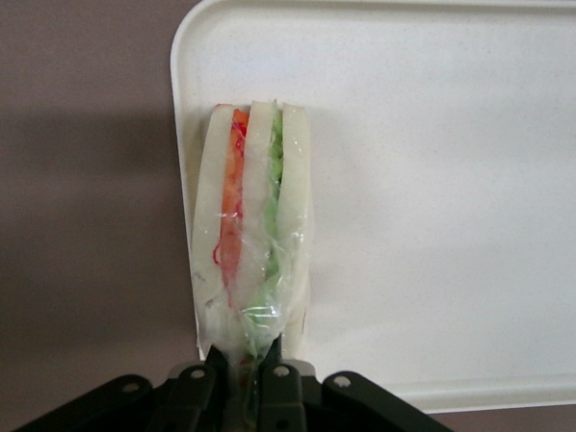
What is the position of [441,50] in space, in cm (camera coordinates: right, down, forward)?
(8.2, -8.8, 19.7)

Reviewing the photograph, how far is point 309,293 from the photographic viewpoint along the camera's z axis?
22.5cm

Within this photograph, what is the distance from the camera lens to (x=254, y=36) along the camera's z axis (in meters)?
0.190

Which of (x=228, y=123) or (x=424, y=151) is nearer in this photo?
(x=228, y=123)

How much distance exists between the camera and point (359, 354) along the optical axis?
0.855ft

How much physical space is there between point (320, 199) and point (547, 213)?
0.481 ft

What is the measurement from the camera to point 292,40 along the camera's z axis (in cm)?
19.2

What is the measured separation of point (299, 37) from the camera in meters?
0.192

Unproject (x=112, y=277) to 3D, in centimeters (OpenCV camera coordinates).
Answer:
(-10.9, 3.8, 23.2)

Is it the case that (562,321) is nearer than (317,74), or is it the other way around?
(317,74)

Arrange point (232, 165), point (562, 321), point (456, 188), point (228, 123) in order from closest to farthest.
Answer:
point (232, 165), point (228, 123), point (456, 188), point (562, 321)

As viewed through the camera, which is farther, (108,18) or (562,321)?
(562,321)

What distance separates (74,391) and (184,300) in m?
0.107

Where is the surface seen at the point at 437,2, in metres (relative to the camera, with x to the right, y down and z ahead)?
(0.076, -0.109, 0.188)

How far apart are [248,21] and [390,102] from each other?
0.281 ft

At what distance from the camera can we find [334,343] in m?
0.256

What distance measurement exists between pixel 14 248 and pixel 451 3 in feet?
0.912

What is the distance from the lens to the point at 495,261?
9.52 inches

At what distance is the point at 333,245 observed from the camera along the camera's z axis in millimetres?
231

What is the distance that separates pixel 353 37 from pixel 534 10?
0.315 ft

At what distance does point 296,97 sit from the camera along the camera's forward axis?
20.1 cm

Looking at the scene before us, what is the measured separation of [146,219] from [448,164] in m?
0.181

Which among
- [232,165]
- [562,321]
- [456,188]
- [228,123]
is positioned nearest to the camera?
[232,165]
